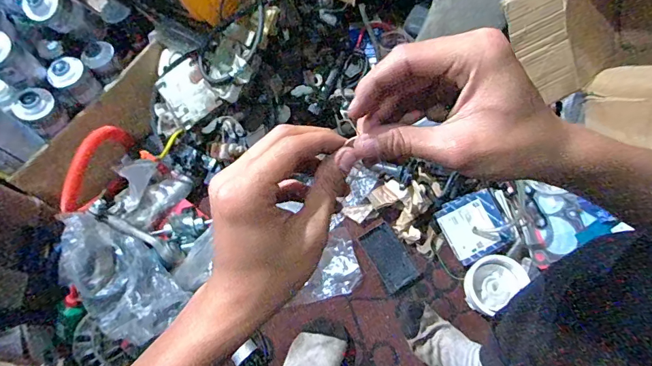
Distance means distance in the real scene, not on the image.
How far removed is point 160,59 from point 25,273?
45.1 centimetres

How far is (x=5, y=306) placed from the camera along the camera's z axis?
58.7 centimetres

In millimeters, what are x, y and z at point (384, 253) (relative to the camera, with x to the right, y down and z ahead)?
(112, 135, 762)

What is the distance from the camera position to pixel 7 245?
1.989 ft

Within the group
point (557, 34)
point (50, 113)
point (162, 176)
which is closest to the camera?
point (557, 34)

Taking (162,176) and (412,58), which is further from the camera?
(162,176)

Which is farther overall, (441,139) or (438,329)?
(438,329)

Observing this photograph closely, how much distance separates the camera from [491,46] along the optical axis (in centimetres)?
20.5

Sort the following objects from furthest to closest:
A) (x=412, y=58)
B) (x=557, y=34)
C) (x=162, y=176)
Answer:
(x=162, y=176) > (x=557, y=34) > (x=412, y=58)

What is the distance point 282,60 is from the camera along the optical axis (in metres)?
0.79

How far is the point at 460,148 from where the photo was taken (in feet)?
0.72

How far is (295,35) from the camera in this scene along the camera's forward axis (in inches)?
31.08

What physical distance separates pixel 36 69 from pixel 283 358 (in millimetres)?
649

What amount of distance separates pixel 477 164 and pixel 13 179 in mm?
790

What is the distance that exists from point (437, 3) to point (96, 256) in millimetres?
716

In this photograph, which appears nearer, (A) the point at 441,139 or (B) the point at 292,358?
(A) the point at 441,139

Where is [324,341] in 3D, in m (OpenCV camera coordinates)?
(-0.002, 0.273, 0.685)

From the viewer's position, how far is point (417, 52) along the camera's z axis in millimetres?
216

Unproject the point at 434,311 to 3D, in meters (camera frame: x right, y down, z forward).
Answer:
(0.194, 0.229, 0.713)

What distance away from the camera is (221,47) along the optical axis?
0.73m

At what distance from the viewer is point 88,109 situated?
0.75 meters

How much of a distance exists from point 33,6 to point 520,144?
763mm

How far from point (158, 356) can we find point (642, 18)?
820 millimetres
